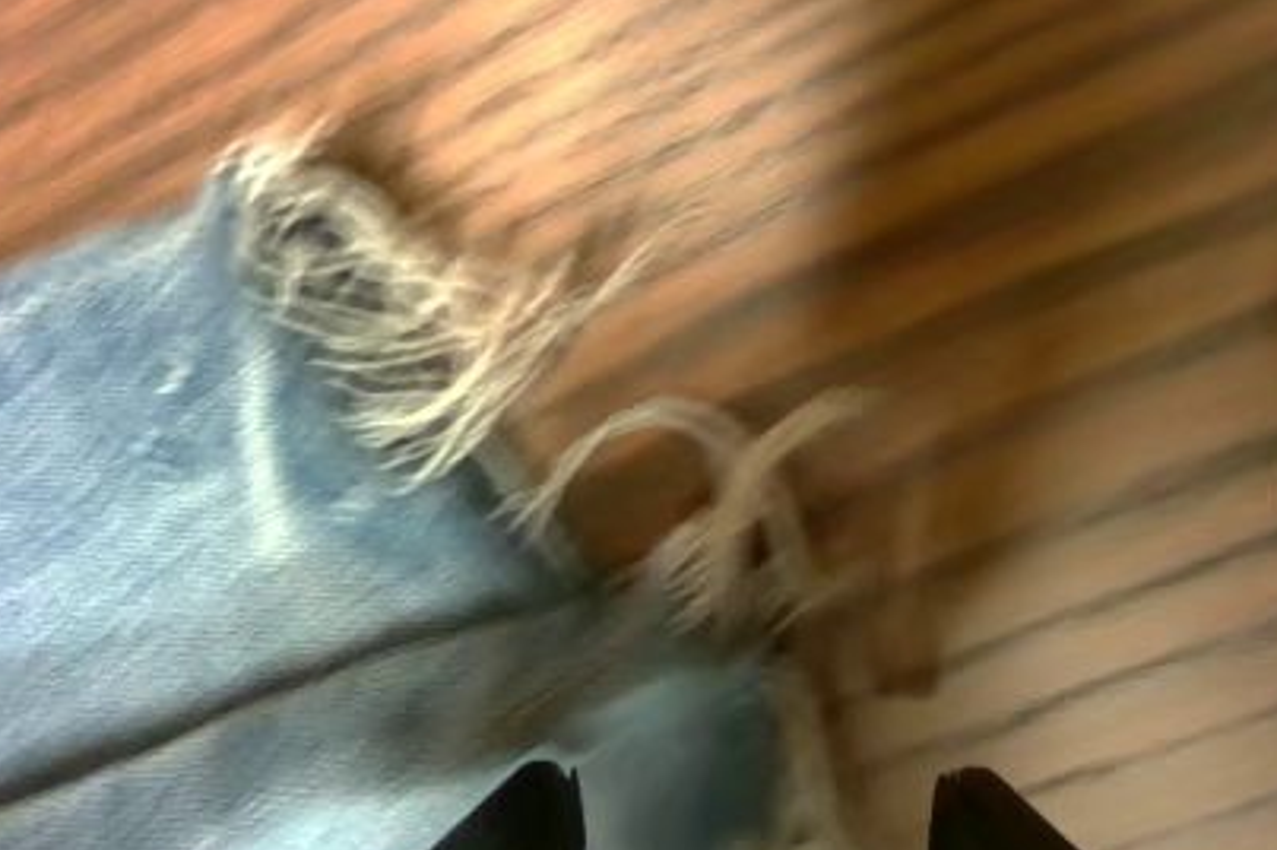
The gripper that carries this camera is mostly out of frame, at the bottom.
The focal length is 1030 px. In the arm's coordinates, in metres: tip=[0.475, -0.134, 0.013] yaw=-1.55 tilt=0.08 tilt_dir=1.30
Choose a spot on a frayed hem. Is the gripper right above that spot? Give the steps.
Frayed hem: at (695, 524)
Going straight down, the gripper lands at: (759, 731)
Offset right in the picture ≈ -0.007 m
Offset up in the picture ≈ 0.023 m
Picture right, in the arm's axes = (cos(yaw), sin(yaw)) = (cos(-1.55), sin(-1.55)) = (0.021, -1.000)
Picture up, in the arm's axes = (-sin(yaw), cos(yaw)) = (1.000, 0.021)
Move = offset right × picture right + offset up × picture up = -0.007 × (0.021, -1.000) + 0.023 × (1.000, 0.021) = (0.023, 0.007) m
Target = tip + move = (0.475, -0.134) + (0.023, 0.007) = (0.498, -0.127) m
Length of the move = √(0.023² + 0.007²) = 0.024 m
Lined up (within 0.02 m)? 0.024 ≥ 0.02, so no
